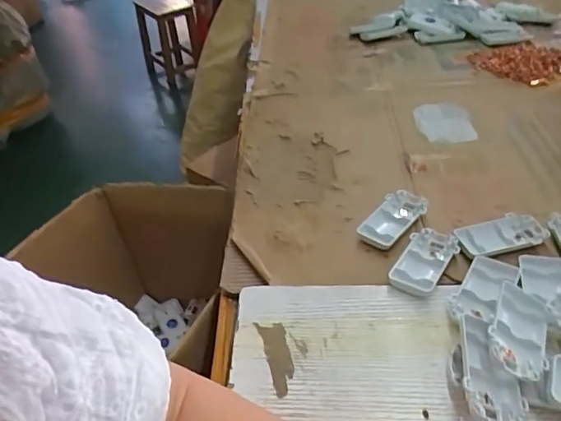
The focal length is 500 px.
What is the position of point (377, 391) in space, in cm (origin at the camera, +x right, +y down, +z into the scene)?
(8.3, 15.5, 42.4)

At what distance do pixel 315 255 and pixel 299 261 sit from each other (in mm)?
19

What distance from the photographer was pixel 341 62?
3.003ft

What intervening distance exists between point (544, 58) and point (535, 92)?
0.350ft

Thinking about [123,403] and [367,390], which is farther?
[367,390]

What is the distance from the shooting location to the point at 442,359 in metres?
0.441

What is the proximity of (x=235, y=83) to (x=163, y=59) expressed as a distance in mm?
714

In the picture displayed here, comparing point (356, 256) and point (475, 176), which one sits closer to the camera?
point (356, 256)

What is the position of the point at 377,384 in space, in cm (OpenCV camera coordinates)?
(8.4, 15.0, 42.9)

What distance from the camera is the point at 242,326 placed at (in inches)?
19.14

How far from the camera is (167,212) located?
0.838 meters

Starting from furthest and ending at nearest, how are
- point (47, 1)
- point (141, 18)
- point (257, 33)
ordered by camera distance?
1. point (47, 1)
2. point (141, 18)
3. point (257, 33)

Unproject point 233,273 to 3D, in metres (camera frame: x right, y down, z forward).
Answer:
(-0.053, 0.071, 0.557)

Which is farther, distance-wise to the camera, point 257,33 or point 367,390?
point 257,33

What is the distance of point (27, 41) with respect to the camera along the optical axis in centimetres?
176.6

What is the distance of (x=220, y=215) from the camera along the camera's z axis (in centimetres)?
80.4

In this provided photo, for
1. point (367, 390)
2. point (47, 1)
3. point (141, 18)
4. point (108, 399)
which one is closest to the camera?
point (108, 399)

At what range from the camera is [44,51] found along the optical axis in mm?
2230

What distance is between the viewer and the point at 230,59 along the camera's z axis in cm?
141.1

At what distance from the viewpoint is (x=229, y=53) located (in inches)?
55.47

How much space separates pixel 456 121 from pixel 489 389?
0.440 m

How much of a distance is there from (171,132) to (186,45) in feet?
1.163

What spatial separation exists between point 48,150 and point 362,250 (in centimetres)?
149.2
